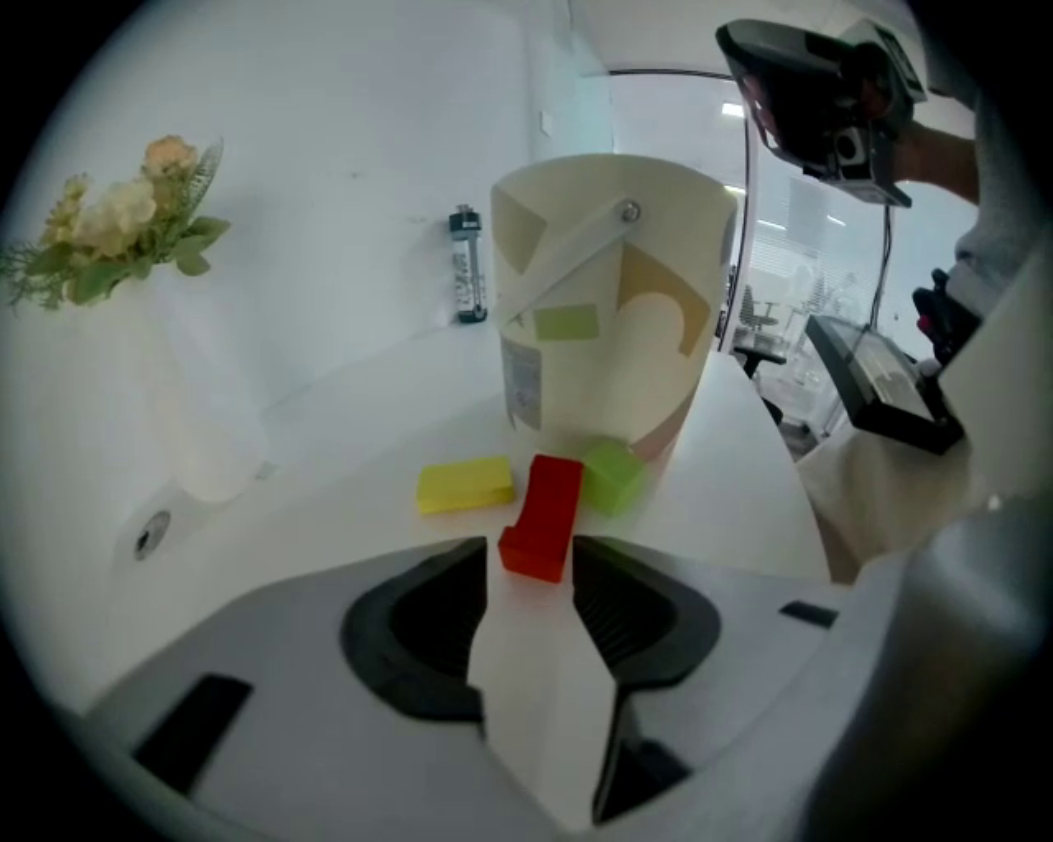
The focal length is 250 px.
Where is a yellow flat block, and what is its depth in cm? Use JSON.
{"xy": [463, 487], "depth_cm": 14.7}
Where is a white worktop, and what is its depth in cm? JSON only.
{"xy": [331, 477], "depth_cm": 17.1}
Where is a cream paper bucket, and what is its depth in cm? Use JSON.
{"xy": [609, 313], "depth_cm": 11.7}
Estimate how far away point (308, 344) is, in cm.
29.2
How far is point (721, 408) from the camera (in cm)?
24.1
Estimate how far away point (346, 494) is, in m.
0.158
